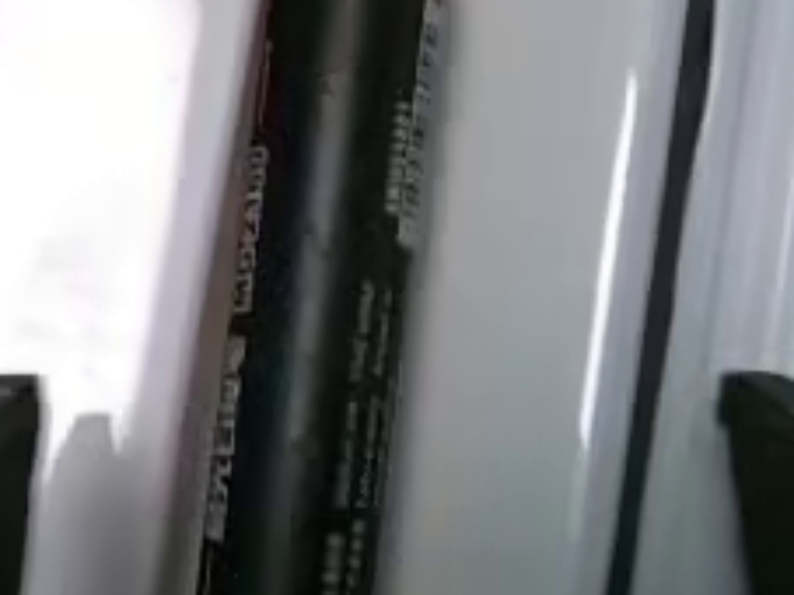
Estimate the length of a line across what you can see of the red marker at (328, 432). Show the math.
True span ≈ 1.8 cm
Endpoints: (217, 419), (394, 440)
Span in pixels = √((394 - 217)² + (440 - 419)²) = 178 px
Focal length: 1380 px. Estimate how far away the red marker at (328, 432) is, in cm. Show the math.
Distance = focal length × true span / span in pixels = 1380 × 1.8 / 178 = 14.0 cm
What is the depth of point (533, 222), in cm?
15.1
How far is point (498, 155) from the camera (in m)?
0.151
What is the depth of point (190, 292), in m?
0.150
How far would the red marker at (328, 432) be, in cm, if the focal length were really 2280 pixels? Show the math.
Distance = focal length × true span / span in pixels = 2280 × 1.8 / 178 = 23.1 cm
